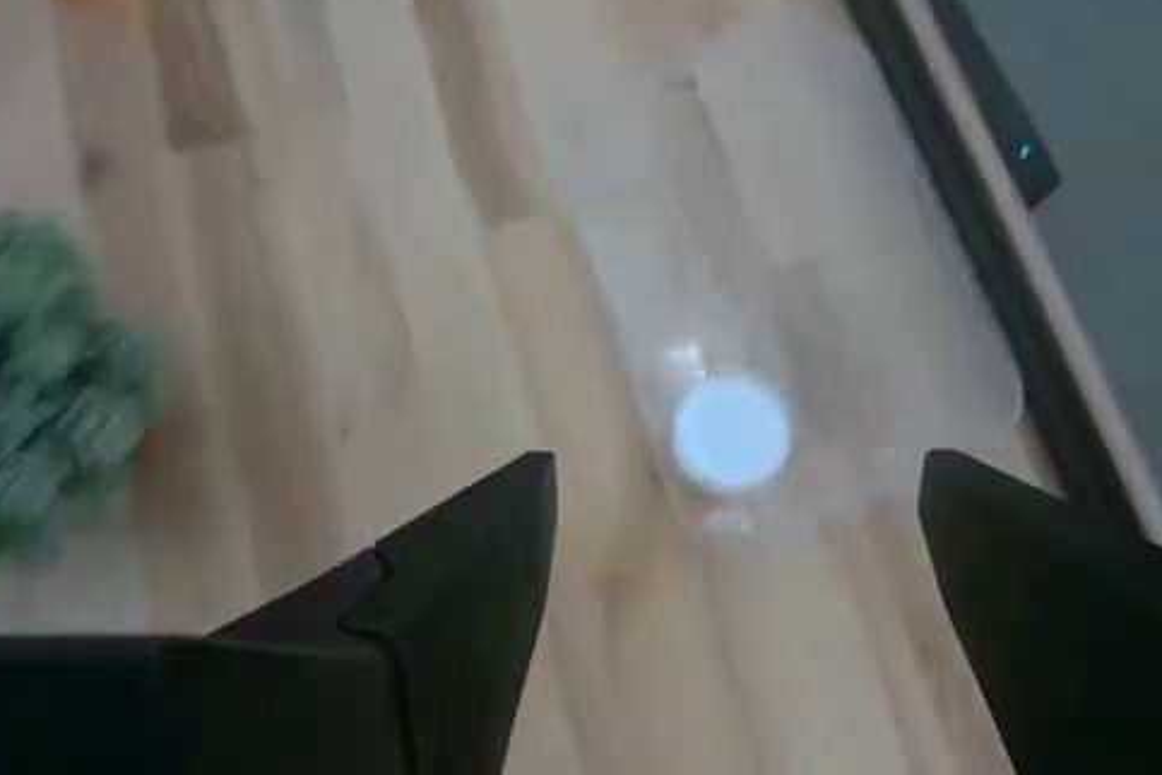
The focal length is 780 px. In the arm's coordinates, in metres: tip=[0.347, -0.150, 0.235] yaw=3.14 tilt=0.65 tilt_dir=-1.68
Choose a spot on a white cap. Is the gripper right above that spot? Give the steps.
White cap: at (730, 412)
Spot straight below the gripper: (644, 544)
Gap right in the picture ≈ 0.030 m
Gap up in the picture ≈ 0.047 m
Picture right, in the arm's axes = (cos(yaw), sin(yaw)) = (cos(3.14), sin(3.14)) = (-1.000, 0.002)
Picture up, in the arm's axes = (-sin(yaw), cos(yaw)) = (-0.002, -1.000)
Move = gap right · picture right + gap up · picture up = 0.030 · (-1.000, 0.002) + 0.047 · (-0.002, -1.000) = (-0.030, -0.047) m
Target = tip + move = (0.347, -0.150) + (-0.030, -0.047) = (0.317, -0.197) m
Length of the move = √((-0.030)² + (-0.047)²) = 0.056 m
Lined up (within 0.02 m)? 0.056 ≥ 0.02, so no
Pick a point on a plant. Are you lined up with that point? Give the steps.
Plant: at (25, 374)
Spot straight below the gripper: (644, 544)
Gap right in the picture ≈ -0.198 m
Gap up in the picture ≈ 0.046 m
Picture right, in the arm's axes = (cos(yaw), sin(yaw)) = (cos(3.14), sin(3.14)) = (-1.000, 0.002)
Picture up, in the arm's axes = (-sin(yaw), cos(yaw)) = (-0.002, -1.000)
Move = gap right · picture right + gap up · picture up = -0.198 · (-1.000, 0.002) + 0.046 · (-0.002, -1.000) = (0.198, -0.046) m
Target = tip + move = (0.347, -0.150) + (0.198, -0.046) = (0.545, -0.196) m
Length of the move = √(0.198² + (-0.046)²) = 0.203 m
Lined up (within 0.02 m)? 0.203 ≥ 0.02, so no
